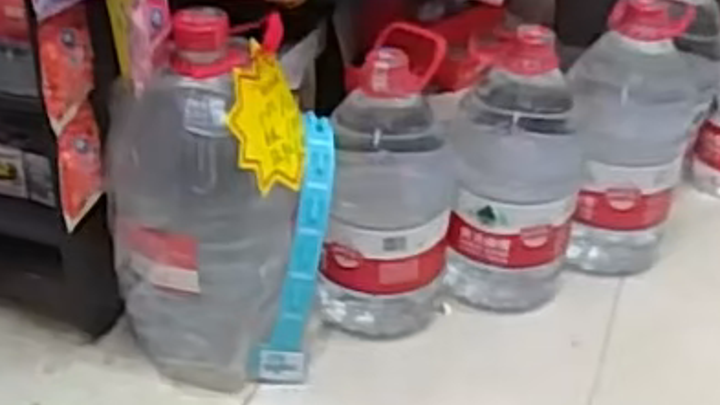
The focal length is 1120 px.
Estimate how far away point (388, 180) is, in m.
1.320
